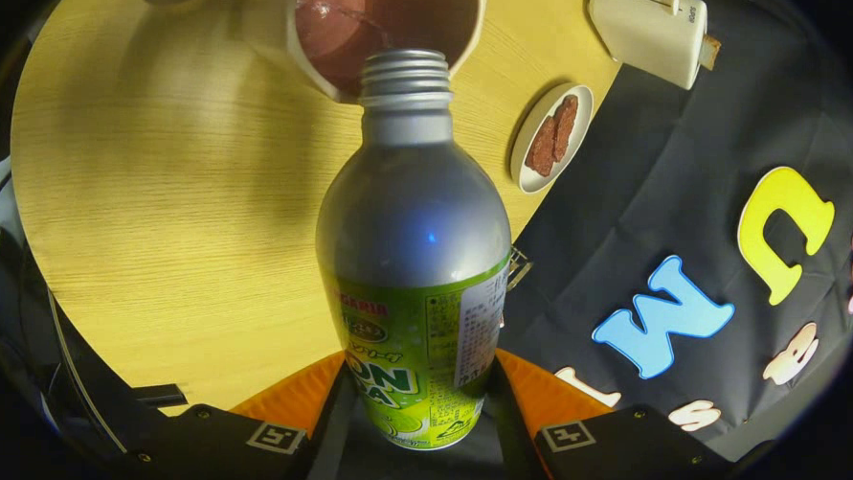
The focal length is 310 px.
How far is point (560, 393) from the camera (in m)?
0.09
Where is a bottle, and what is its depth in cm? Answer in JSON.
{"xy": [412, 223], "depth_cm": 7.6}
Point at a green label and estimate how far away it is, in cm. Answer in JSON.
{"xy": [420, 333], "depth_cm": 8.7}
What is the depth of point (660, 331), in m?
0.56
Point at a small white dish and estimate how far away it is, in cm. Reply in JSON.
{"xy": [530, 182], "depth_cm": 46.3}
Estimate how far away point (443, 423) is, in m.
0.11
